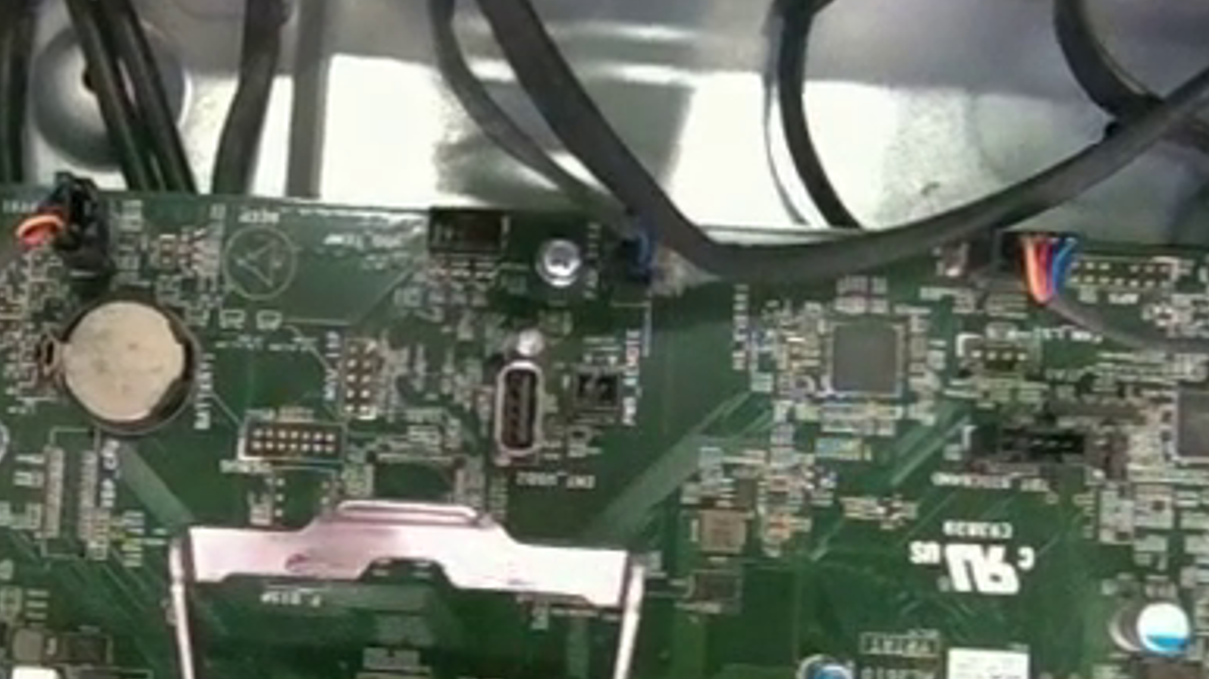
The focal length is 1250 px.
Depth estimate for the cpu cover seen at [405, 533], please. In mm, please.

203

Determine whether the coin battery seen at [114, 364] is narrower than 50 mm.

yes

